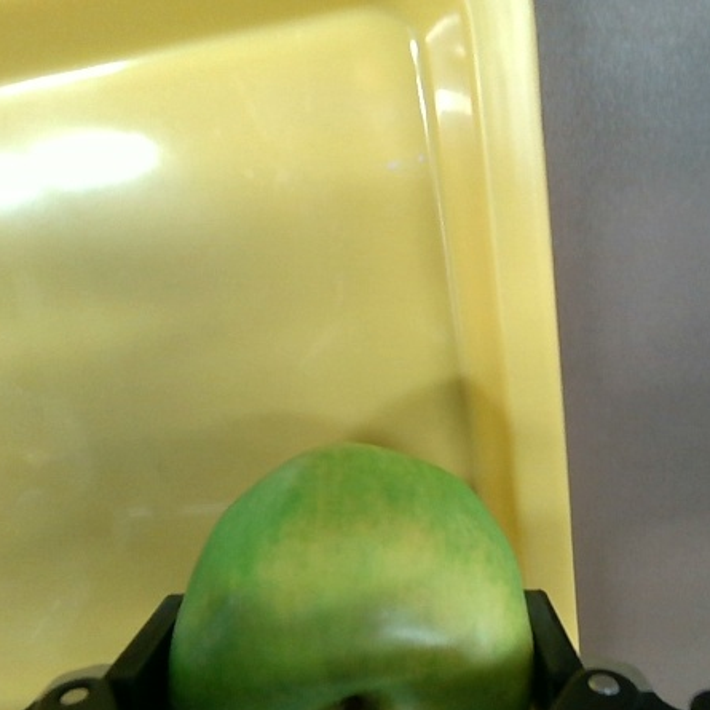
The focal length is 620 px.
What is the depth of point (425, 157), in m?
0.158
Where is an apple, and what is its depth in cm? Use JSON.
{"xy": [350, 624], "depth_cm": 10.7}
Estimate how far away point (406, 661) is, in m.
0.108
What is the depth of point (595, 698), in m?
0.103
